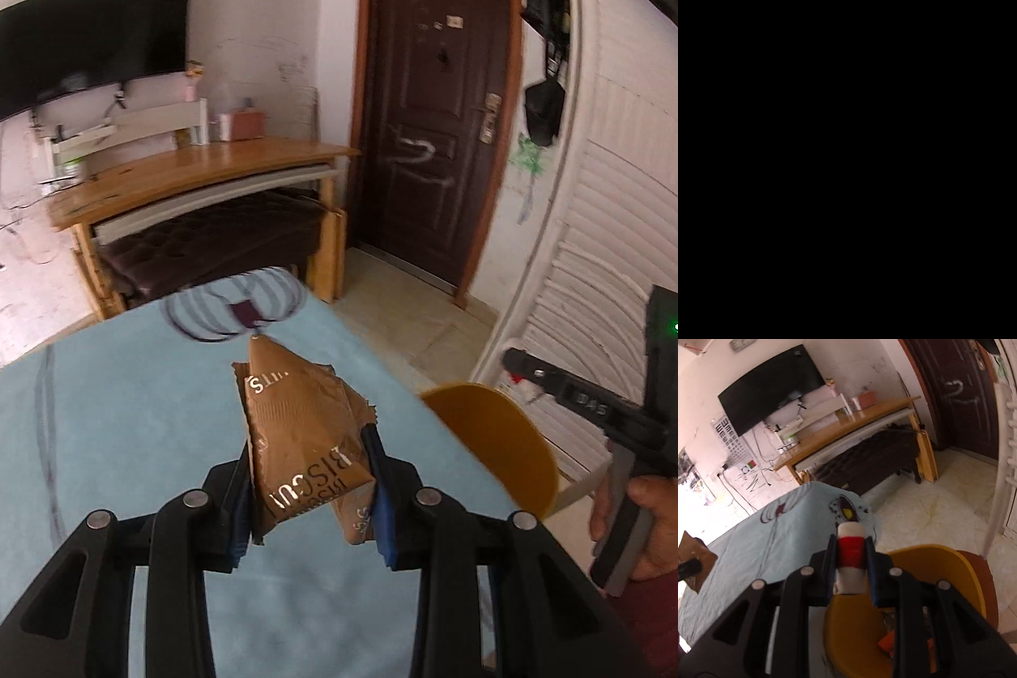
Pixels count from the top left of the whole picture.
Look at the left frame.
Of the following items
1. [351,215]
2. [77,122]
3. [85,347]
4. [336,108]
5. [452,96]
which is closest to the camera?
[85,347]

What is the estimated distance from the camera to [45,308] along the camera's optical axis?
1.042m

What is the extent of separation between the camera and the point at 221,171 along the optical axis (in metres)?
0.858

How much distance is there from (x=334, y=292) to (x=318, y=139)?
1.071 metres

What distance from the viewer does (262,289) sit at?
33.2cm

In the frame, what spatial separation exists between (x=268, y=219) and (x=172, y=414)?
1.094m

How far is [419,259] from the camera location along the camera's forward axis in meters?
1.865

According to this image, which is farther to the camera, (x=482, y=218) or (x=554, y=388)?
(x=482, y=218)

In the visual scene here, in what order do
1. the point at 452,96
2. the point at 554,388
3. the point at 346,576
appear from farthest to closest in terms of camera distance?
the point at 452,96 → the point at 554,388 → the point at 346,576

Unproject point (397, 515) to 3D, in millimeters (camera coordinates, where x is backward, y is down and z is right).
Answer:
(-73, 44, 15)

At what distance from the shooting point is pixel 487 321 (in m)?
1.643

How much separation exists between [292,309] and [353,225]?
1855 millimetres

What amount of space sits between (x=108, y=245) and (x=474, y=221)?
1677 millimetres

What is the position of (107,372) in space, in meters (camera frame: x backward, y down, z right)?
(-0.226, 0.026, -0.195)

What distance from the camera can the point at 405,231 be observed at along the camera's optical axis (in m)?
1.833

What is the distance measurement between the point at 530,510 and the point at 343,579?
31.1cm

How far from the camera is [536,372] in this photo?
0.214 metres

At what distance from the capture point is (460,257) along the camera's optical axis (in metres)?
1.683

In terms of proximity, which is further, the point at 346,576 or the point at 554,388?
the point at 554,388

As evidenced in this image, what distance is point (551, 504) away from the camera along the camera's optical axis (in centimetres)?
28.3

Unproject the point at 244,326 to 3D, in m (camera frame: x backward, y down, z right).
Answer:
(-0.287, -0.012, -0.085)

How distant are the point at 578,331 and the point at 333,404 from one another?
0.505m
